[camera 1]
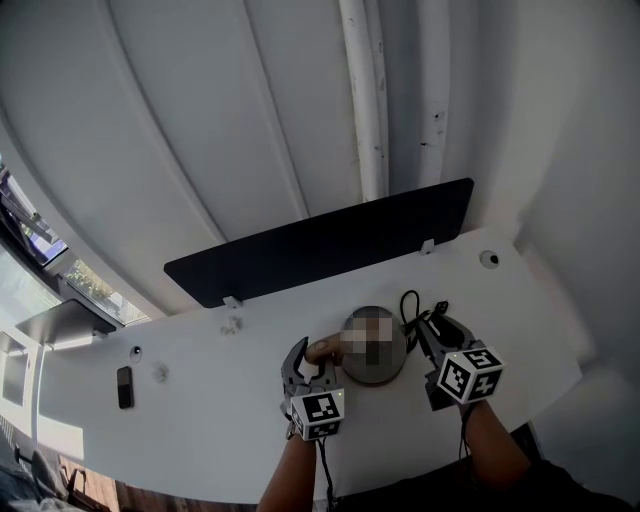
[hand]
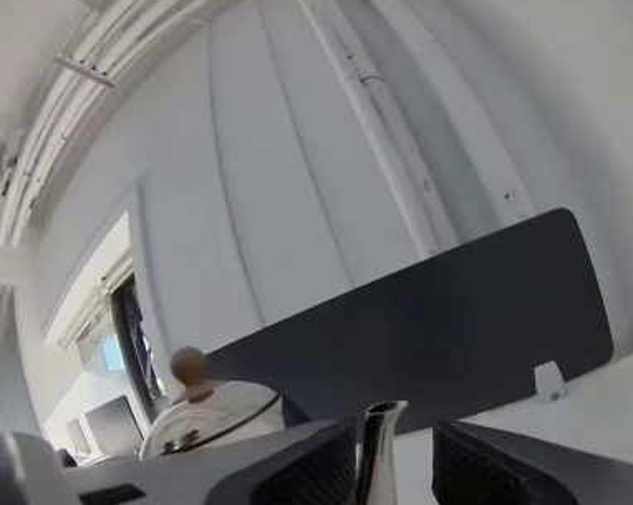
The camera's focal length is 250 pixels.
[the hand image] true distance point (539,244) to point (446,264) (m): 0.123
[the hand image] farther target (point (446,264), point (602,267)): point (602,267)
